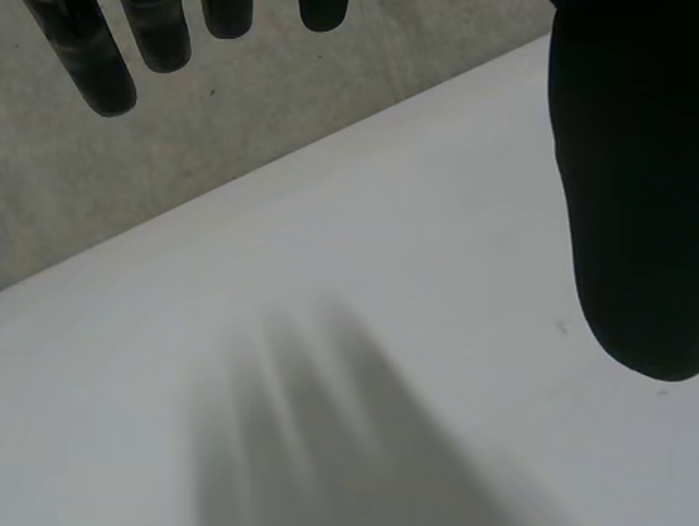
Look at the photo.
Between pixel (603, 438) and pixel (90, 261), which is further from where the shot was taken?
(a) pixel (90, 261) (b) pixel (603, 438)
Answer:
(a) pixel (90, 261)
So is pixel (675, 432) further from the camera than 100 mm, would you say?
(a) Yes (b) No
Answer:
(a) Yes
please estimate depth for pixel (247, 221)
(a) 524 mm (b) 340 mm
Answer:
(a) 524 mm
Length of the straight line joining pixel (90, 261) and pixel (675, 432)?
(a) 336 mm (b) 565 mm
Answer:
(b) 565 mm
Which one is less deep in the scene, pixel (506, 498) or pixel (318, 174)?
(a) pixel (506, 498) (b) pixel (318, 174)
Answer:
(a) pixel (506, 498)
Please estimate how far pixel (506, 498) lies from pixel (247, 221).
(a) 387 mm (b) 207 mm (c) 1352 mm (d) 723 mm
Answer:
(a) 387 mm
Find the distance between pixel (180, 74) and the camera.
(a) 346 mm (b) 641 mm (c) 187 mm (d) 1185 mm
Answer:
(b) 641 mm
